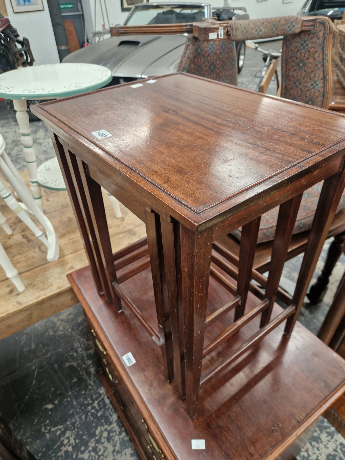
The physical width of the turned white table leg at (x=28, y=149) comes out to 5 cm.
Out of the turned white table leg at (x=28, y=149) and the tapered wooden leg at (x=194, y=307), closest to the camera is the tapered wooden leg.
